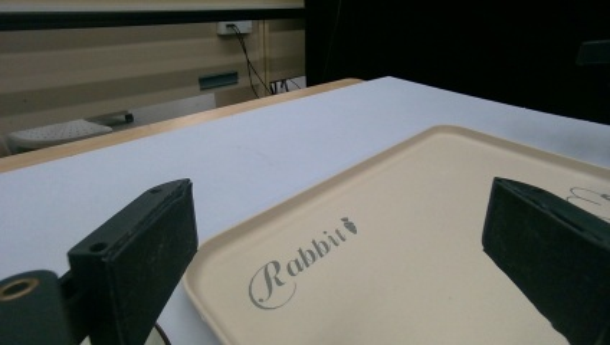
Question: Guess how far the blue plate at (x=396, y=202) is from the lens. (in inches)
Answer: blue plate not visible

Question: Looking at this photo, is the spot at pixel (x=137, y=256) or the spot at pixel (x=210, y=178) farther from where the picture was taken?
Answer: the spot at pixel (x=210, y=178)

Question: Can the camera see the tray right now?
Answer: yes

